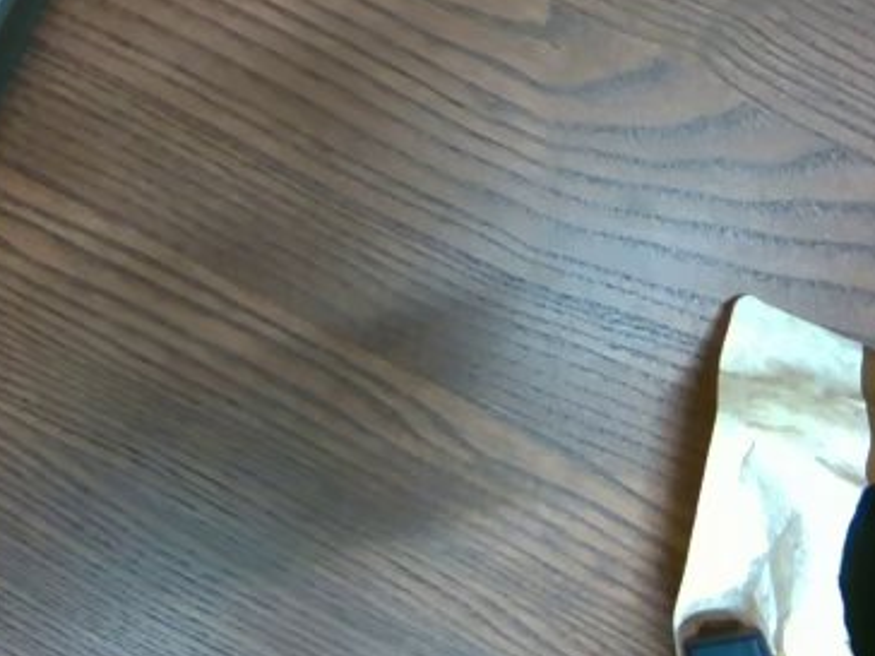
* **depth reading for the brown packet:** 22 cm.
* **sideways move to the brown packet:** Right by 13 cm.
